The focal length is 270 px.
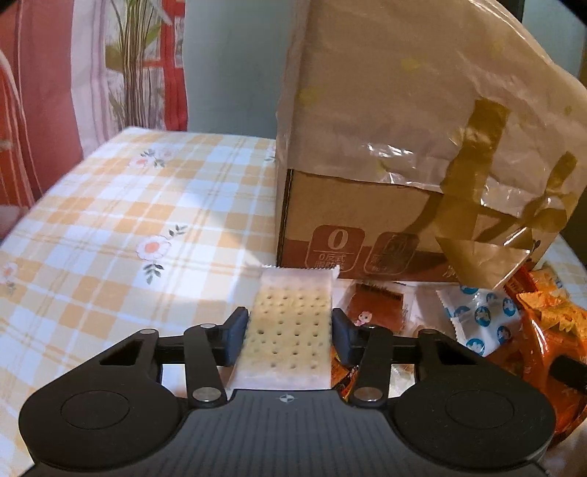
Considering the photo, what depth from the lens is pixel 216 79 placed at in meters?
0.896

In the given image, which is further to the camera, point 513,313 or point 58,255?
point 58,255

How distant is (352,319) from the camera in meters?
0.177

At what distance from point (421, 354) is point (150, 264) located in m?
0.194

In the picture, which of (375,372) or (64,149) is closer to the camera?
(375,372)

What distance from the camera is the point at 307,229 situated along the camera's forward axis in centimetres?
17.4

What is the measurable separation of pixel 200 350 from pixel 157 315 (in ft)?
0.344

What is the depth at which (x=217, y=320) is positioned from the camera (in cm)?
17.2

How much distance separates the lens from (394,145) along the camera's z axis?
0.435ft

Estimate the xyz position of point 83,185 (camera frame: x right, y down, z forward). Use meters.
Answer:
(-0.256, -0.080, 0.269)

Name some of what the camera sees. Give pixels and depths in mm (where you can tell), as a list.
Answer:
- clear-wrapped cracker pack (290, 330)
- blue-and-white packet (480, 323): 159 mm
- yellow checked floral cloth (128, 227): 225 mm
- red-brown packet (377, 304): 189 mm
- red curtain (36, 91)

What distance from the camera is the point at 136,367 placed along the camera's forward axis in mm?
66

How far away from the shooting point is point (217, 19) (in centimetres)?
72.6

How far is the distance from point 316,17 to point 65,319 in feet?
0.789

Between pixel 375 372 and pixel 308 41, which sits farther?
pixel 308 41

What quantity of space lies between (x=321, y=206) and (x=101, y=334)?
0.169 m

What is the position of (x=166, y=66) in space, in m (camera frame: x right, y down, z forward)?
(-0.283, -0.434, 0.497)

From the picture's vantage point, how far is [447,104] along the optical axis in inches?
4.39
